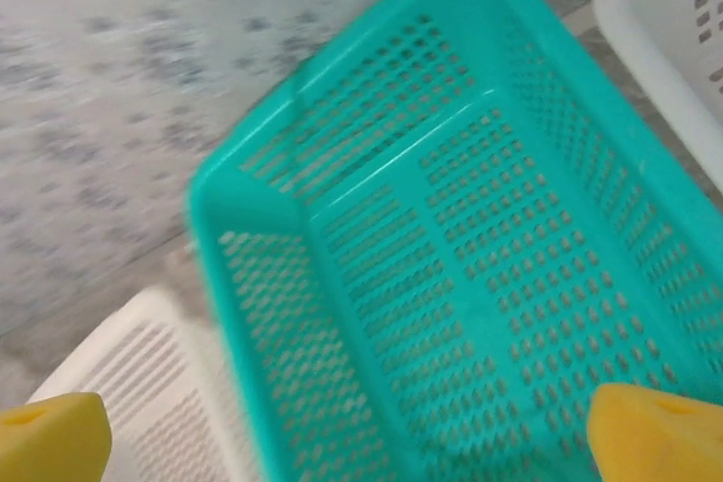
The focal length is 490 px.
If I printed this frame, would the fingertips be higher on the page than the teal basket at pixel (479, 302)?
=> No.
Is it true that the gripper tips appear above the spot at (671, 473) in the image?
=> Yes.
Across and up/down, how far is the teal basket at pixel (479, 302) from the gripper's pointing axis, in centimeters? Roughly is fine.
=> Go 9 centimeters to the right and 12 centimeters down.
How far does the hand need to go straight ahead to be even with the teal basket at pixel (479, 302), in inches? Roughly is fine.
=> Approx. 8 inches.
